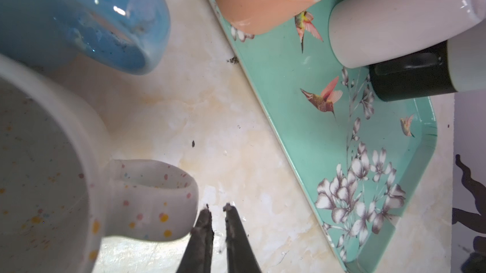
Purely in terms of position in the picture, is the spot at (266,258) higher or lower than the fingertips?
lower
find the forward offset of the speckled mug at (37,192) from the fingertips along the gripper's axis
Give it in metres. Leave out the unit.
0.024
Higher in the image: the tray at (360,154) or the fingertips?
the tray at (360,154)
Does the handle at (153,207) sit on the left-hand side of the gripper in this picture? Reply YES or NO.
YES
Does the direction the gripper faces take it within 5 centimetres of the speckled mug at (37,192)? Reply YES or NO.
NO
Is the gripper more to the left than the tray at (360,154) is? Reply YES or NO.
YES
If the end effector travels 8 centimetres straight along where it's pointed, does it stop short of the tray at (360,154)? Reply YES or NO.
YES
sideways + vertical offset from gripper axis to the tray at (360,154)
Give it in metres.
right: 0.196; down: 0.078
